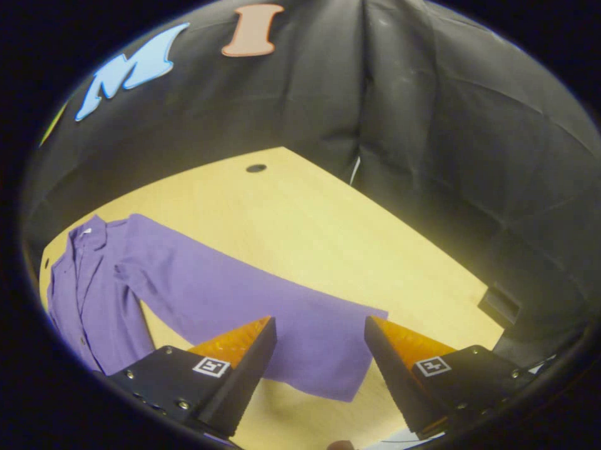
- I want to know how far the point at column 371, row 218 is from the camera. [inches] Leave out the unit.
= 12.3
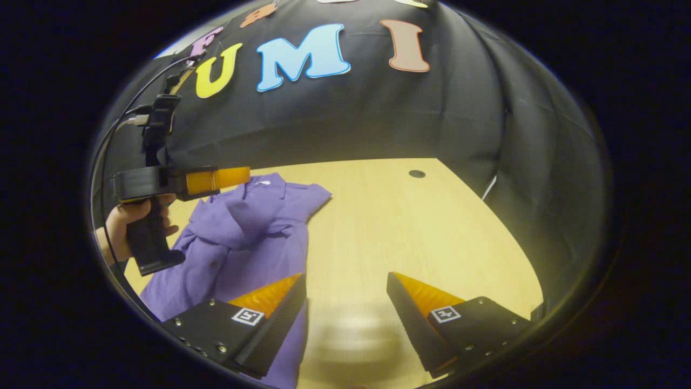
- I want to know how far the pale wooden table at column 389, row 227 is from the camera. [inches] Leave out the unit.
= 12.2
